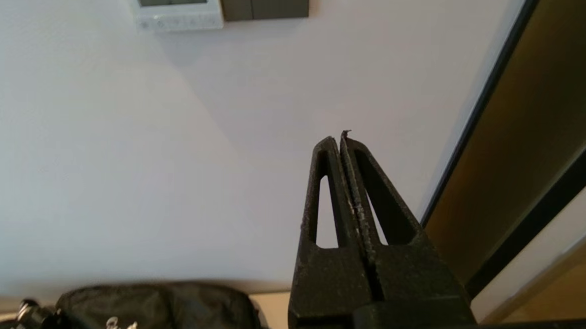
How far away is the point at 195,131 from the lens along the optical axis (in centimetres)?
48.8

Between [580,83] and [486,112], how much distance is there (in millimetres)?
146

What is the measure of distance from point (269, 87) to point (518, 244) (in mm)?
796

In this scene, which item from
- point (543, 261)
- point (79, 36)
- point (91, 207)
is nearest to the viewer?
point (79, 36)

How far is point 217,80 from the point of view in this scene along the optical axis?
42.8cm

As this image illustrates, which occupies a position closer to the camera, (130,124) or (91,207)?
(130,124)

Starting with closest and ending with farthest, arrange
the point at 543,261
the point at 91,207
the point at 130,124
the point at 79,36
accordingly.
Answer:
the point at 79,36 → the point at 130,124 → the point at 91,207 → the point at 543,261

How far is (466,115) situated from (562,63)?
0.143 meters

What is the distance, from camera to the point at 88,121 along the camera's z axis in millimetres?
463

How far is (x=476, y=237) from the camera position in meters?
0.832

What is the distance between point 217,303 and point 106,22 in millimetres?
654

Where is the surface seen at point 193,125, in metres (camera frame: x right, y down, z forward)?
(-0.147, -0.057, 0.480)

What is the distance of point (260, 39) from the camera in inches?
15.30

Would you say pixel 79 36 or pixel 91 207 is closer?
pixel 79 36

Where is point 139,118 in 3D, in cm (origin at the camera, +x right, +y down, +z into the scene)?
(-22.0, -6.7, 46.4)

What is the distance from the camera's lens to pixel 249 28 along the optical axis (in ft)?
1.242

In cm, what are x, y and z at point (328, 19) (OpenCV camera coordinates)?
(4.1, -16.9, 37.5)

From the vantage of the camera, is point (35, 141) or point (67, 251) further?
point (67, 251)

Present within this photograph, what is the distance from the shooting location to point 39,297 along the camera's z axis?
0.844 meters

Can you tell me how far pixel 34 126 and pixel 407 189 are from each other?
62.5 cm

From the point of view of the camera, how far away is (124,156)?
0.517 meters

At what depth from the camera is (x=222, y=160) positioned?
53.6cm

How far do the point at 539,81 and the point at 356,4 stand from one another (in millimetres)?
321
